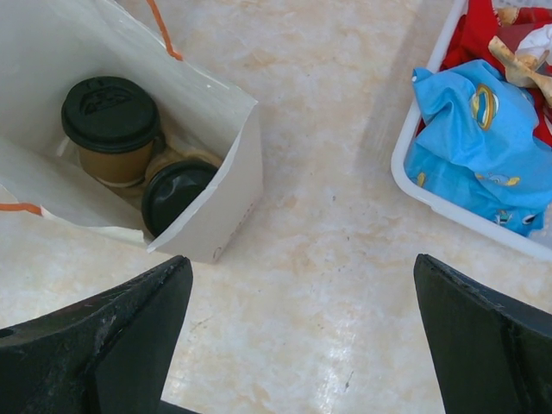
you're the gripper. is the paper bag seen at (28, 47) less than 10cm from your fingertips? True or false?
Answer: False.
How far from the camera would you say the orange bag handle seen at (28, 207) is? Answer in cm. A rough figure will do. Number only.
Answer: 20
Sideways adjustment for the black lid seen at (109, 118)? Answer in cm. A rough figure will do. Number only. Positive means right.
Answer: -19
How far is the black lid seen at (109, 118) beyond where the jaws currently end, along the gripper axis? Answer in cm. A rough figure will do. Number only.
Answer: 22
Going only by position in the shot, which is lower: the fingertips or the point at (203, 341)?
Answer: The point at (203, 341).
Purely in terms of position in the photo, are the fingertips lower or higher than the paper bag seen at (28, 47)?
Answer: Lower.
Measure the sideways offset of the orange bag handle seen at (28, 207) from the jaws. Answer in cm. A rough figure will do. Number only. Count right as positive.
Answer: -15
